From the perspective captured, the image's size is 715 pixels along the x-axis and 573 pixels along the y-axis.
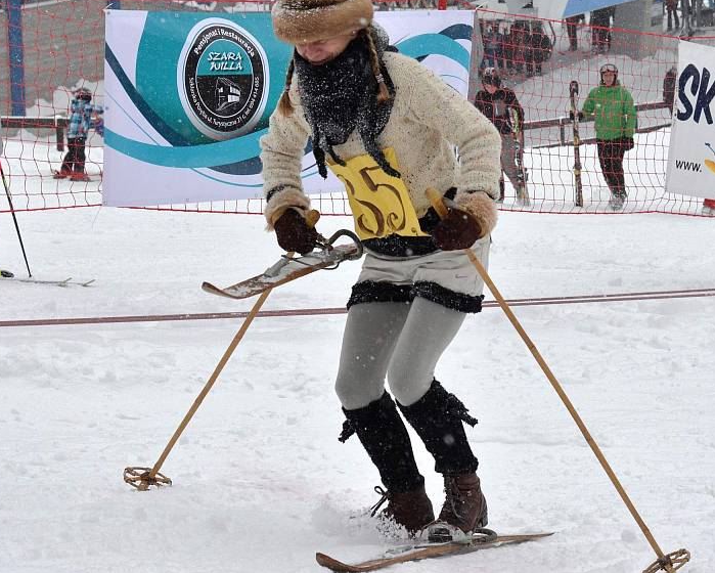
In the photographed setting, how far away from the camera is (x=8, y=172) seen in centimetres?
2670

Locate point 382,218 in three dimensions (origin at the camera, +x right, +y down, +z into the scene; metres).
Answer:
(0.08, -0.22, 6.31)

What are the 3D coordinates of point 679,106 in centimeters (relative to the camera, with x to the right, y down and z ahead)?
(242, -135, 1481)

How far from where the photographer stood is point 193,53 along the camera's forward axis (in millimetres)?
14141

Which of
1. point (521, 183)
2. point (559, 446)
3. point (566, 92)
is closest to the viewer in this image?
point (559, 446)

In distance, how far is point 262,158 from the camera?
7057 mm

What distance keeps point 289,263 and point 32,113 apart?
27835mm

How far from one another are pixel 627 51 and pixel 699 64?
25317 millimetres

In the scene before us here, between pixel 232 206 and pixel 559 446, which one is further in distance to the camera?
pixel 232 206

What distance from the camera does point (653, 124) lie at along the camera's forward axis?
26.3 metres

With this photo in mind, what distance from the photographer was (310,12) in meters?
5.79

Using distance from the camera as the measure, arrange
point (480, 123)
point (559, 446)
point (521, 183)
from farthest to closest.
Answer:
point (521, 183) → point (559, 446) → point (480, 123)

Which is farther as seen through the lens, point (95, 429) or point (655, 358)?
point (655, 358)

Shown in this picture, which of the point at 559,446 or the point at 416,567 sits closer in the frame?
the point at 416,567

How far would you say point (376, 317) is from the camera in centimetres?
660

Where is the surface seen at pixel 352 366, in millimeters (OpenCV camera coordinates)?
(-17, 267, 6568)

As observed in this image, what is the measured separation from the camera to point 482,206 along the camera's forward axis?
6050 mm

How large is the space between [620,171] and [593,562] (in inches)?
689

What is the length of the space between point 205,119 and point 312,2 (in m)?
8.66

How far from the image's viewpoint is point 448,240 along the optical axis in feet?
19.4

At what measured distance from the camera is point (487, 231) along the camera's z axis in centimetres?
613

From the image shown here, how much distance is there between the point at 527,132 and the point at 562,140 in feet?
2.37

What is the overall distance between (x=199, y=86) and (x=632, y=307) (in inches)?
138
